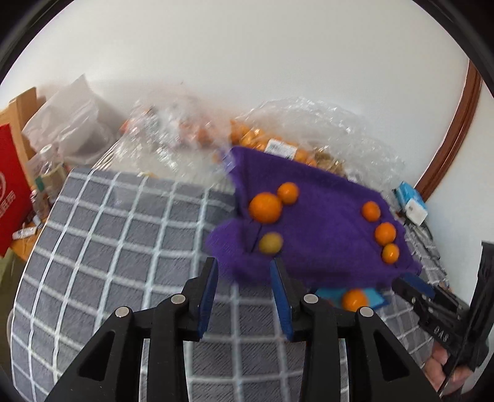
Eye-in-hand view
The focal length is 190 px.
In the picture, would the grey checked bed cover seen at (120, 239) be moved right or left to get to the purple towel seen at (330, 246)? right
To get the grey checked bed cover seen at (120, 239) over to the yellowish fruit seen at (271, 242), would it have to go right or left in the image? right
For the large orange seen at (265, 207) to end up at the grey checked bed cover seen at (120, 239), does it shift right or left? left
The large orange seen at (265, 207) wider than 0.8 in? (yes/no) yes
